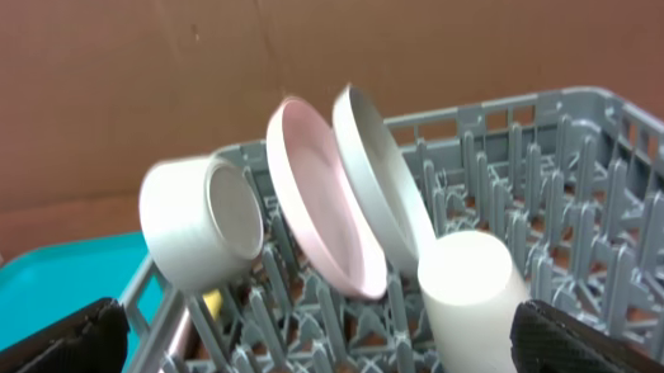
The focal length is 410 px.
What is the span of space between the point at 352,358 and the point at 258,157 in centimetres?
29.4

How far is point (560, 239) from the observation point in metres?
0.41

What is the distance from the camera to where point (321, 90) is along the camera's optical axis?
61.3 centimetres

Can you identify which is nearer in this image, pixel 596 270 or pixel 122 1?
pixel 596 270

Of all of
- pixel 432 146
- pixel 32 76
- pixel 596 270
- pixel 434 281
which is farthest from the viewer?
pixel 32 76

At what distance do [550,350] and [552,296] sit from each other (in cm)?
29.9

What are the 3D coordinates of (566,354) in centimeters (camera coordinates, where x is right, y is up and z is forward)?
(4.3, -3.1, 7.7)

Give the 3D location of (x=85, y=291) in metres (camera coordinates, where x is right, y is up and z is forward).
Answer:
(-0.308, -0.131, 0.508)

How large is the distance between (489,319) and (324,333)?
0.16 meters

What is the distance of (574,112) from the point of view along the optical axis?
0.50 m

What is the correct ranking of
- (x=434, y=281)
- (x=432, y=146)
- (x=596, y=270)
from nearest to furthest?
(x=434, y=281) < (x=596, y=270) < (x=432, y=146)

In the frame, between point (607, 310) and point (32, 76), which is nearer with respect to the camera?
point (607, 310)

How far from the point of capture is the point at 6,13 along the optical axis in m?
0.59

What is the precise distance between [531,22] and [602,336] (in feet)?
1.87

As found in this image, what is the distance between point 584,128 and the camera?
0.50m

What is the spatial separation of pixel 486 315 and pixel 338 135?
0.492 feet

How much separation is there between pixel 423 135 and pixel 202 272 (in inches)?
13.14

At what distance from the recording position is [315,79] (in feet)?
1.99

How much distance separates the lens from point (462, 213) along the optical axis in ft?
1.55

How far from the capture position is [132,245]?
572mm

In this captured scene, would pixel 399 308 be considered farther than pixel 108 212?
No

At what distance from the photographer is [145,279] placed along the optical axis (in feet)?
1.13

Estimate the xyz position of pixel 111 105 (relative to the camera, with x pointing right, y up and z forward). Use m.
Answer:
(-0.361, 0.132, 0.654)
